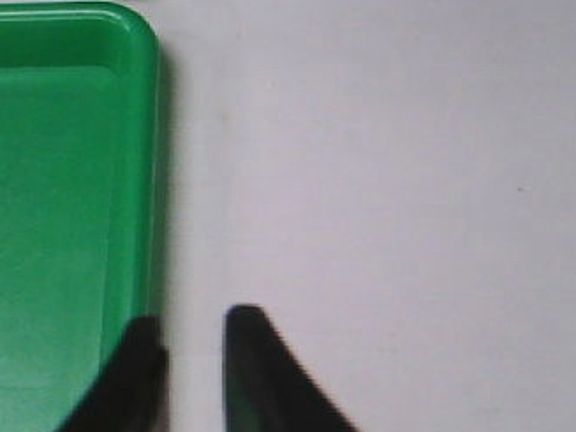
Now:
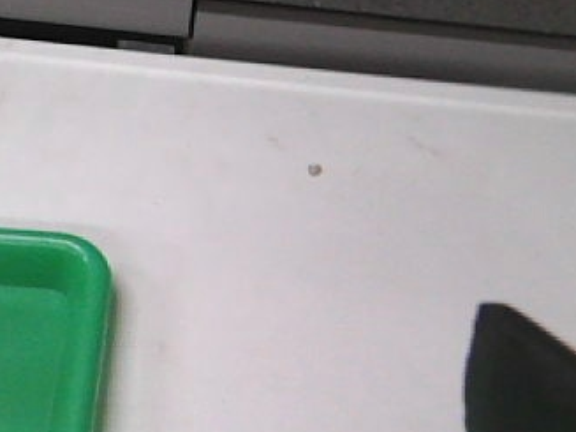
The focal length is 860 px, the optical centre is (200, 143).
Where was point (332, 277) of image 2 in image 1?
[414, 19]
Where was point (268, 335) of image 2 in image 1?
[342, 93]
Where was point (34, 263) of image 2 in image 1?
[73, 39]
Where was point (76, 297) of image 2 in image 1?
[123, 70]
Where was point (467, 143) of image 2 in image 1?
out of view
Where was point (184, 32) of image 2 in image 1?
out of view
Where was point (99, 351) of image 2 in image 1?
[152, 129]
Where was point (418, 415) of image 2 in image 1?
[518, 164]
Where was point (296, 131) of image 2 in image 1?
out of view
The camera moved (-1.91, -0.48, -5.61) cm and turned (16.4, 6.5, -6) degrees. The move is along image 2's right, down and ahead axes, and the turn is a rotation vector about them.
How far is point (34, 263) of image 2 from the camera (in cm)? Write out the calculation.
In image 1: (73, 39)
Lens distortion: small
Without the rotation = (73, 39) rotated by (-16.4, -6.5, 6) degrees = (-31, 269)
Disparity in x = -31 − 34 = -65 px
Pixels from centre = -31 − 200 = -231 px
Depth = (focal length × move right − pixels from centre × move ahead) ÷ disparity = (860 × (-1.91) − (-231) × (-5.61)) ÷ (-65) = (-1642.6 − 1295.91) ÷ (-65) = -2938.51 ÷ (-65) = 45.2 cm
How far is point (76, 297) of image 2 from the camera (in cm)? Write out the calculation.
In image 1: (123, 70)
Lens distortion: small
Without the rotation = (123, 70) rotated by (-16.4, -6.5, 6) degrees = (16, 306)
Disparity in x = 16 − 76 = -60 px
Pixels from centre = 16 − 200 = -184 px
Depth = (focal length × move right − pixels from centre × move ahead) ÷ disparity = (860 × (-1.91) − (-184) × (-5.61)) ÷ (-60) = (-1642.6 − 1032.24) ÷ (-60) = -2674.84 ÷ (-60) = 44.6 cm
